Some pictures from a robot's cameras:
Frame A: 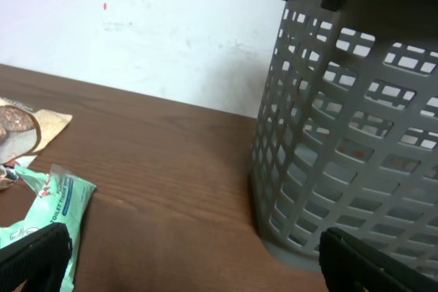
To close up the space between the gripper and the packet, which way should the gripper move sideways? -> left
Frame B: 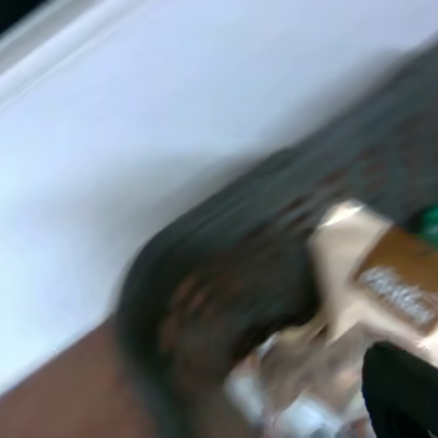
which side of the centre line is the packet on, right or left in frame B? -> right
